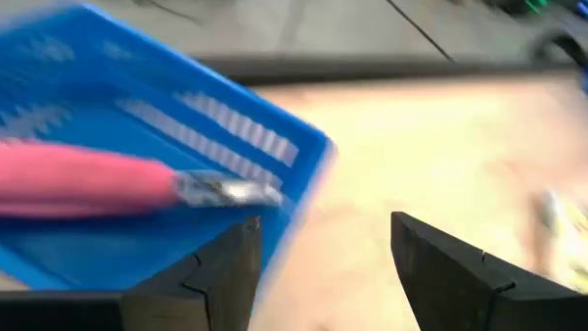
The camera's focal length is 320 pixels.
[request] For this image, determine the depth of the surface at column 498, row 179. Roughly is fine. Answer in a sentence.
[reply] The surface at column 498, row 179 appears at a camera distance of 0.26m.
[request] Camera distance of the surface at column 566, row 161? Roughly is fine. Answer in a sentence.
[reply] The distance from the camera to the surface at column 566, row 161 comes out to 0.32m.
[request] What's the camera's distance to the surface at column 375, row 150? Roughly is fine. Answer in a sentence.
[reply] From the viewpoint of this photo, the surface at column 375, row 150 is 0.23m away.
